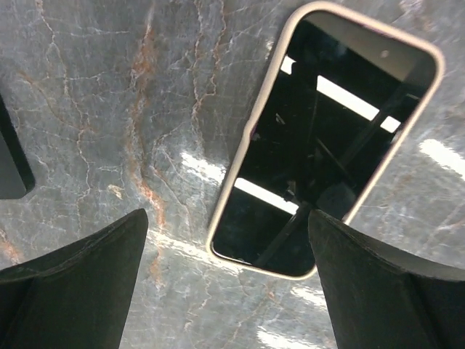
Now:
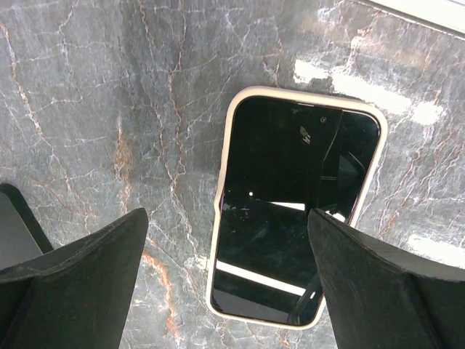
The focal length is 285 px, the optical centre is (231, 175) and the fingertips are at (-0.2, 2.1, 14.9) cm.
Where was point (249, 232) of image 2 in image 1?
[273, 171]
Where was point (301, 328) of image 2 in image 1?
[293, 278]
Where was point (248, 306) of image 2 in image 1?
[248, 251]
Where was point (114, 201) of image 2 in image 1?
[121, 116]
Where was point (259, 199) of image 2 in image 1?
[295, 133]
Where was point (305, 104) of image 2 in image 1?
[373, 30]
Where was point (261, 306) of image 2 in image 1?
[262, 250]
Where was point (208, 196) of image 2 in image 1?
[233, 125]
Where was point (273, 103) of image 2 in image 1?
[339, 24]
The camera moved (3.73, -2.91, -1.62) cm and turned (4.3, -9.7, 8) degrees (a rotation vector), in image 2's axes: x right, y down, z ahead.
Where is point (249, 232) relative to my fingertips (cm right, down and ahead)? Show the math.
Match in image 1: (273, 171)
Lens distortion: small
With the camera's turn undone = (273, 171) rotated by (-4.3, 9.7, -8) degrees = (324, 183)
Disparity in x = 324 - 249 = 75 px
Pixels from centre = 324 - 231 = 93 px
Depth = (focal length * move right - pixels from centre * move ahead) / disparity = (285 * 3.73 - 93 * (-1.62)) / 75 = (1063.05 - (-150.66)) / 75 = 1213.71 / 75 = 16.2 cm
Right of the camera = (x - centre x) * depth / focal length = (249 - 231) * 16.2 / 285 = 1.0 cm
Down from the camera = (y - centre y) * depth / focal length = (232 - 175) * 16.2 / 285 = 3.2 cm
Offset = (right, down, depth) - fingertips = (1.0, 3.2, 16.2) - (-0.2, 2.1, 14.9) = (1.2, 1.1, 1.3) cm
Between the fingers? maybe
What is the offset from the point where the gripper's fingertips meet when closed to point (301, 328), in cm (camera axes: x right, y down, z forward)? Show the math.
Match in image 1: (293, 278)
Lens distortion: small
With the camera's turn undone = (293, 278) rotated by (-4.3, 9.7, -8) degrees = (366, 296)
Disparity in x = 366 - 301 = 65 px
Pixels from centre = 366 - 231 = 135 px
Depth = (focal length * move right - pixels from centre * move ahead) / disparity = (285 * 3.73 - 135 * (-1.62)) / 65 = (1063.05 - (-218.7)) / 65 = 1281.75 / 65 = 19.7 cm
Right of the camera = (x - centre x) * depth / focal length = (301 - 231) * 19.7 / 285 = 4.8 cm
Down from the camera = (y - centre y) * depth / focal length = (328 - 175) * 19.7 / 285 = 10.6 cm
Offset = (right, down, depth) - fingertips = (4.8, 10.6, 19.7) - (-0.2, 2.1, 14.9) = (5.0, 8.5, 4.8) cm
Between the fingers? no
